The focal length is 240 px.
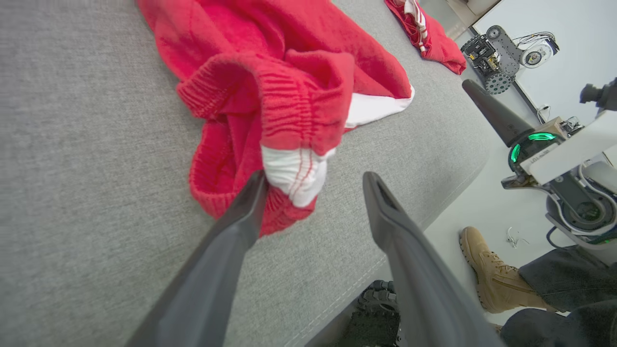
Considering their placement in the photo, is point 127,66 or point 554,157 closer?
point 127,66

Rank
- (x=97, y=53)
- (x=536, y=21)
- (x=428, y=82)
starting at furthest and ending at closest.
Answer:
(x=536, y=21), (x=428, y=82), (x=97, y=53)

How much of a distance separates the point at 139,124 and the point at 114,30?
6.2cm

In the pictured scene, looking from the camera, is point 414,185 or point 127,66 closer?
point 127,66

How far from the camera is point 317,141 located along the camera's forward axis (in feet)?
0.285

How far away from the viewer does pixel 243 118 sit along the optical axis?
0.412 ft

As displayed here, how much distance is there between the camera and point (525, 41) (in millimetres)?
1923

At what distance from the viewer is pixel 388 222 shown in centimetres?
7.6

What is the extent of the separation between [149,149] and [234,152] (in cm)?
4.2

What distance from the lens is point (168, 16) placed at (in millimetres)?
121

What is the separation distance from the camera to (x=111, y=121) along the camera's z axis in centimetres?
11.2

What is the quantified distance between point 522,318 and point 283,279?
25.78 inches

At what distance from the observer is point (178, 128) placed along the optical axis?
0.129 meters

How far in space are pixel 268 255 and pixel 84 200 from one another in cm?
9.2

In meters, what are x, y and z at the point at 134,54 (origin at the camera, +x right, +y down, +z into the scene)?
(-0.099, -0.063, 0.130)

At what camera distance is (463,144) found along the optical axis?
14.39 inches

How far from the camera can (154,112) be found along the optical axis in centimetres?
12.5

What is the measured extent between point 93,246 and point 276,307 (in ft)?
0.312

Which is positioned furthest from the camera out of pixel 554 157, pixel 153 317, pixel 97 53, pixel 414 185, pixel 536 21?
pixel 536 21

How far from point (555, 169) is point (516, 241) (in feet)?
4.101

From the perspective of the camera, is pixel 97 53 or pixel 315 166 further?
pixel 97 53

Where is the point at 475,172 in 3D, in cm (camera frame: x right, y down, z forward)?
(26.5, 1.2, 36.8)

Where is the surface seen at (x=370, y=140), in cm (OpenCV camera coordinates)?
(5.9, -2.3, 22.1)
